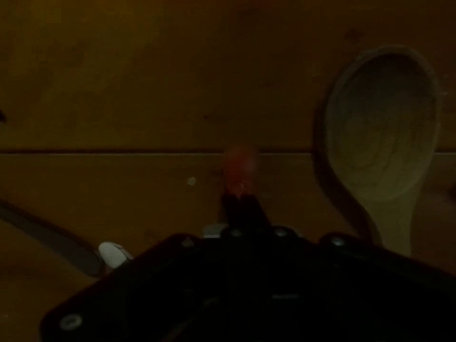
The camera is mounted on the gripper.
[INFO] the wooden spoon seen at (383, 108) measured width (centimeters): 5
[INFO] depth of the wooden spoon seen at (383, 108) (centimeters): 16
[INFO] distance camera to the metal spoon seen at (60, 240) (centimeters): 18
